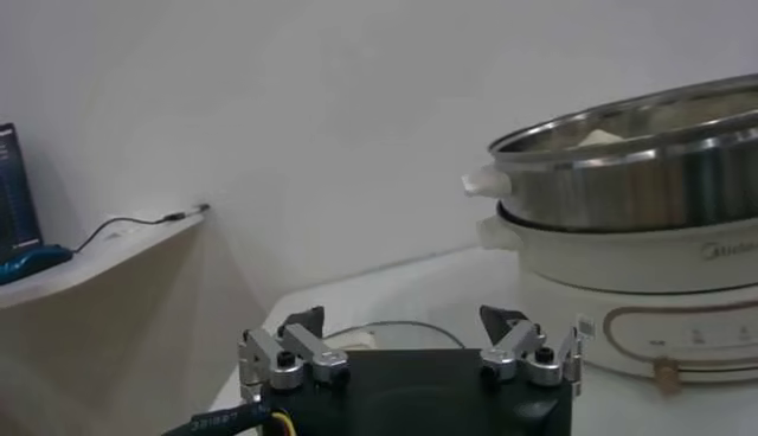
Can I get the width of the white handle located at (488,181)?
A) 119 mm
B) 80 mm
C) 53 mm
C
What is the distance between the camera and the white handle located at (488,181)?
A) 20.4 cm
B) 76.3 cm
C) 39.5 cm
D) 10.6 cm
C
